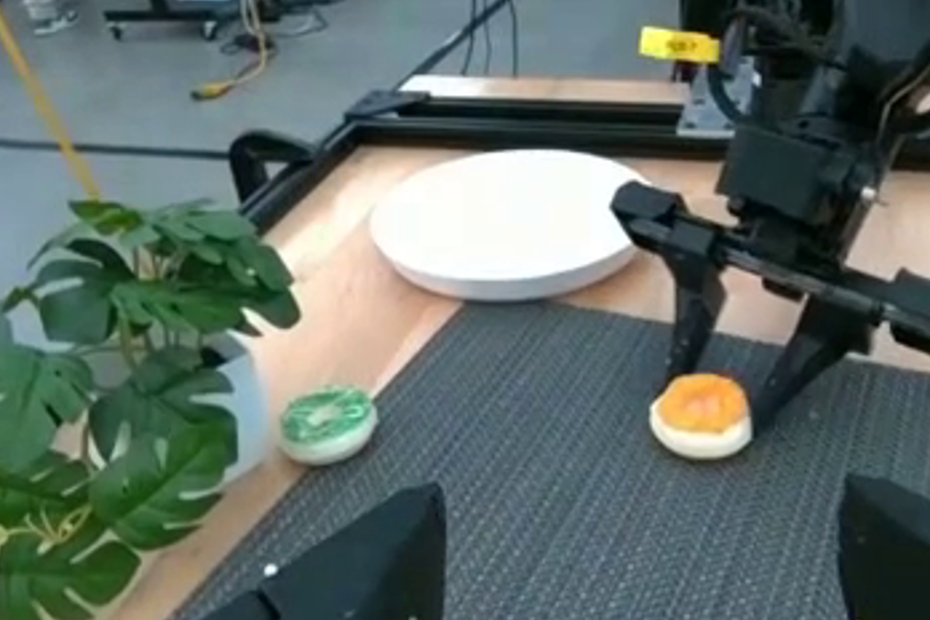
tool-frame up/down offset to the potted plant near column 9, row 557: 0.129 m down
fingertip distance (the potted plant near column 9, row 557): 0.312 m
